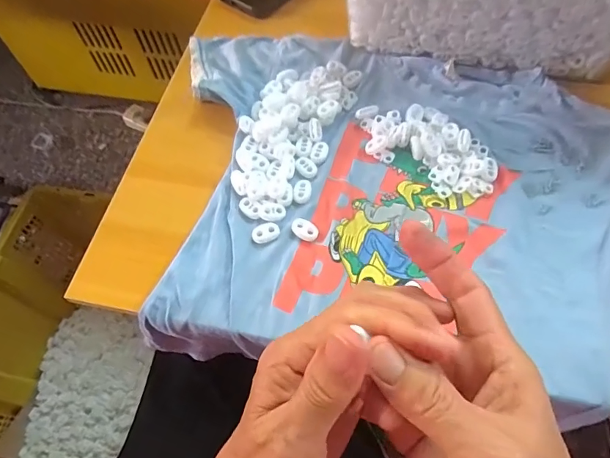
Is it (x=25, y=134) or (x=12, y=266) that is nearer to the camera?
(x=12, y=266)

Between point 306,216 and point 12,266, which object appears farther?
point 12,266

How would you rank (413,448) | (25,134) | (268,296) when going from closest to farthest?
(413,448) < (268,296) < (25,134)

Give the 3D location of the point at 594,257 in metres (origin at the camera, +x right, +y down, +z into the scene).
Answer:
(0.221, 0.022, 0.331)

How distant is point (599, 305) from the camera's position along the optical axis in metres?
0.315

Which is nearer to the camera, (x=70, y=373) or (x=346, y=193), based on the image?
(x=346, y=193)

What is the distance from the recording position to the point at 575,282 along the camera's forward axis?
0.323 m

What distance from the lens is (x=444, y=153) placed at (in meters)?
0.379

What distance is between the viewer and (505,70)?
431 millimetres

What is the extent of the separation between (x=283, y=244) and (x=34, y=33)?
3.406 feet

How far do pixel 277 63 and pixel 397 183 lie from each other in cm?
18.6

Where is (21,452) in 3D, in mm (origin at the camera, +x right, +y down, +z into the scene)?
(-489, 385, 746)

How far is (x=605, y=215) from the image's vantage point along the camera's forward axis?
34.6 centimetres

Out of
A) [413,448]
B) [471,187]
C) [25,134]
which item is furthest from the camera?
[25,134]

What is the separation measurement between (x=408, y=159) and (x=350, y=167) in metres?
0.052

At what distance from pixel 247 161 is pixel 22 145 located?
0.970m

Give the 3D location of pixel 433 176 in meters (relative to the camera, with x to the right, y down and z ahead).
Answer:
(0.111, -0.045, 0.373)

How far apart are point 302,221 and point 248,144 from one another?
94 mm

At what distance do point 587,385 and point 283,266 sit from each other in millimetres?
226

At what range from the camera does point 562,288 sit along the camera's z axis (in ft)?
1.055

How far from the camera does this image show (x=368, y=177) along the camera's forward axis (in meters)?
0.381

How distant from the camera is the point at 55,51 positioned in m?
1.071

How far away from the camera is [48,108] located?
1139 millimetres
